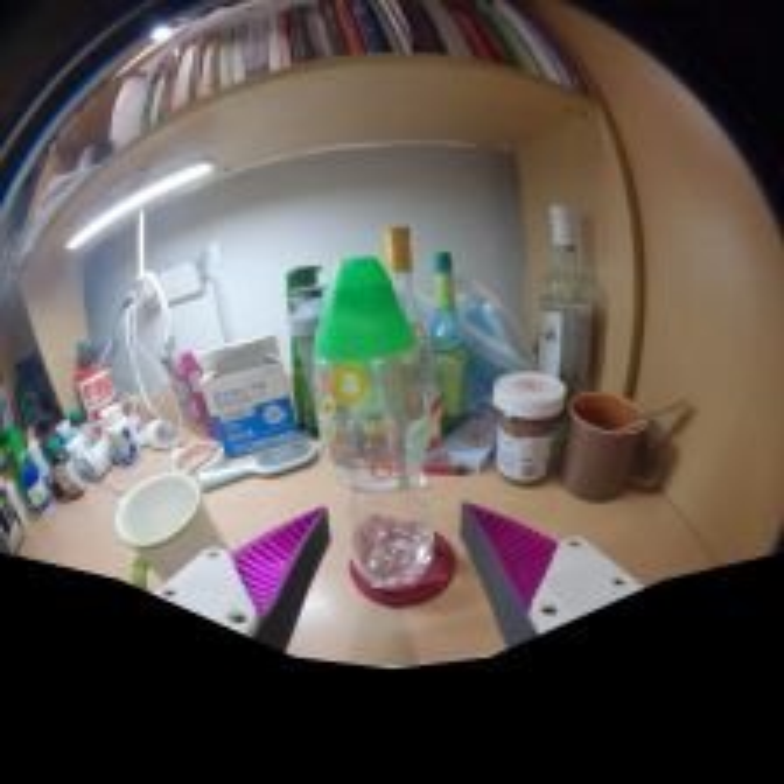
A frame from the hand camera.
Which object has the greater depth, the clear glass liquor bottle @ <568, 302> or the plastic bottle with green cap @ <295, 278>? plastic bottle with green cap
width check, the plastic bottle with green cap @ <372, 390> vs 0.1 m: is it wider no
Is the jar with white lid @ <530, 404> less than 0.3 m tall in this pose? yes
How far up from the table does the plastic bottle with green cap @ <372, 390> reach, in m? 0.231
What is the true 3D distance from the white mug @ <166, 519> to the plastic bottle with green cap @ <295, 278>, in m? 0.337
